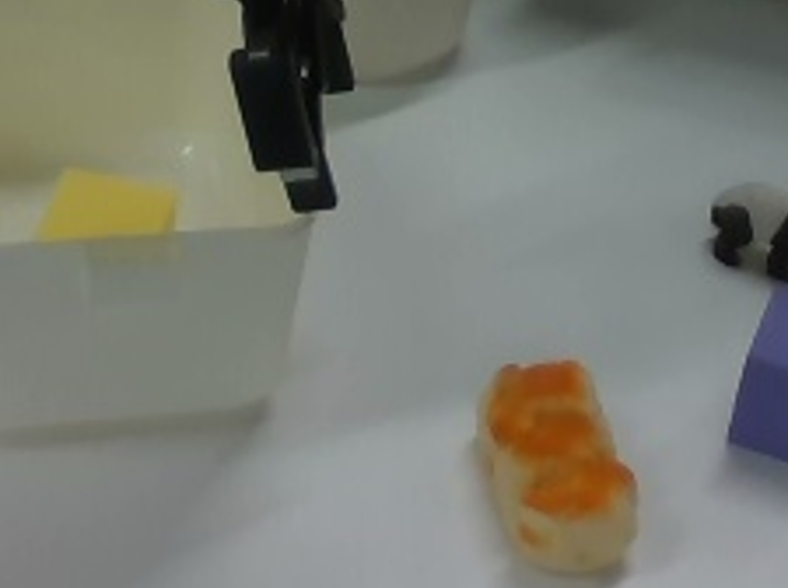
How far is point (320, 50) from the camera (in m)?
0.950
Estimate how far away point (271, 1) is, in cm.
92.4
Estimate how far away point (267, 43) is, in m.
0.917
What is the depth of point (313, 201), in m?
0.966
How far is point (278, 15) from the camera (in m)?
0.928
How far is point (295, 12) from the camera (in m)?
0.938
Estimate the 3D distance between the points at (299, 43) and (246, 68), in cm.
3.9
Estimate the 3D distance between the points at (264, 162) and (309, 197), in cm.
4.4
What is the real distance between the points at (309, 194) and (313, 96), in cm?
4.8
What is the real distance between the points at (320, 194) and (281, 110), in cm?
6.5
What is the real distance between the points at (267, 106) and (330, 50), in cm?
12.7
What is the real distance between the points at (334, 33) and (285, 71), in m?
0.128
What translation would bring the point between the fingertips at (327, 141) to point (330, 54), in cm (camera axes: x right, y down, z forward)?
0.1, -4.2, 2.3
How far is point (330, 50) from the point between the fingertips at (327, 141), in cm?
4.8
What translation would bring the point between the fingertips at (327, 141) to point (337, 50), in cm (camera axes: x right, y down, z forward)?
0.5, -4.3, 2.1
